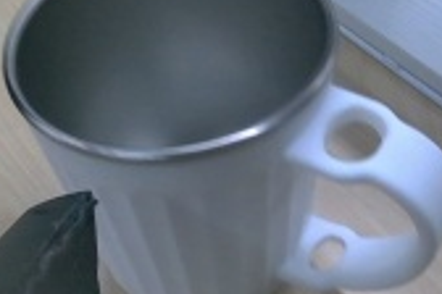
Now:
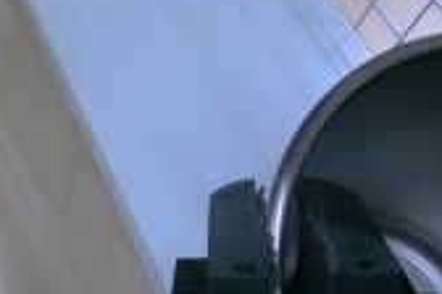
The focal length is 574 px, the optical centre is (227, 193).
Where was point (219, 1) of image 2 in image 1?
out of view
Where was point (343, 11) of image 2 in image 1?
out of view
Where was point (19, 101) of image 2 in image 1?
out of view
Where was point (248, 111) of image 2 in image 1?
out of view
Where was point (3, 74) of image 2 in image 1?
out of view
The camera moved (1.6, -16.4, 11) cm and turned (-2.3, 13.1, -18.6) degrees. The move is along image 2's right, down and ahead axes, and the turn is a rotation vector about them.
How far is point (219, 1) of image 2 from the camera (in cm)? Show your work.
In image 1: out of view, so can't triangulate
Estimated depth ≈ 27.4 cm
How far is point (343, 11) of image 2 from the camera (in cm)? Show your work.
In image 1: out of view, so can't triangulate
Estimated depth ≈ 30.6 cm
